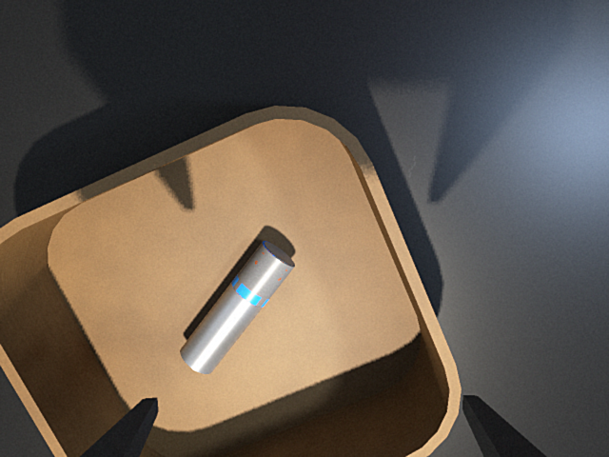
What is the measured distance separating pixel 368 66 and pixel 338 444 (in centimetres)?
16.7

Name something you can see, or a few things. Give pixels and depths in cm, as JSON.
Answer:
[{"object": "battery", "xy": [236, 307], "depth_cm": 24.8}, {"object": "bin", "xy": [176, 257], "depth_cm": 26.2}]

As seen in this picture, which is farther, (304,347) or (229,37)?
(304,347)

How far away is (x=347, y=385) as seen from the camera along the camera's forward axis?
0.275m

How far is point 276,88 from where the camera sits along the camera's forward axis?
0.249 m

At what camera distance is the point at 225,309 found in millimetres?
249

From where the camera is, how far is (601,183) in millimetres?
258

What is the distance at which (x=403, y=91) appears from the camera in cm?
24.9

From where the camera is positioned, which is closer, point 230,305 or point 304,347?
point 230,305

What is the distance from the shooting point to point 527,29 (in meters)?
0.244

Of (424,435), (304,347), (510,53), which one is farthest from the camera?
(304,347)

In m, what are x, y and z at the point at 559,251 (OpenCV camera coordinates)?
(0.120, 0.011, 0.264)

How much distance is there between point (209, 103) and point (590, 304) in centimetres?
20.2

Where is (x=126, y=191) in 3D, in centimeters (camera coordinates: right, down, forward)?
(-8.1, -1.7, 25.6)

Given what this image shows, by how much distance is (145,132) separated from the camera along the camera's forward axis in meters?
0.253

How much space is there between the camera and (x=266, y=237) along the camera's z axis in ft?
0.853

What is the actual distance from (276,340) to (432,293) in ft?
0.256

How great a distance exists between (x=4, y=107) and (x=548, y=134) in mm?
244
